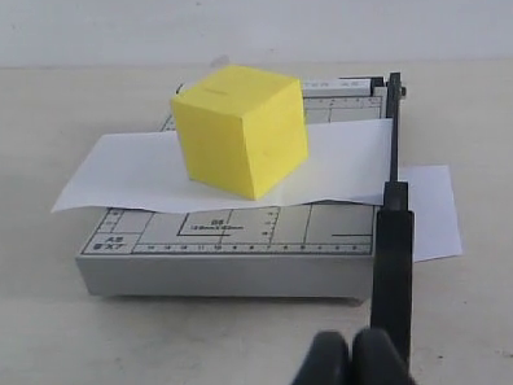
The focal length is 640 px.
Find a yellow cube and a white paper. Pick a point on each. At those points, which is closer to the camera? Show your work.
Yellow cube: pixel (240, 130), depth ≈ 37.9 cm
White paper: pixel (119, 178), depth ≈ 43.8 cm
Compare the depths: 37.9 < 43.8
Answer: yellow cube
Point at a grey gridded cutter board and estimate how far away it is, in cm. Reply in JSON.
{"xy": [224, 250], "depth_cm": 36.8}
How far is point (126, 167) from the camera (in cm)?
45.0
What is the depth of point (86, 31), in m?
0.69
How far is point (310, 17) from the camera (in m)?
0.65
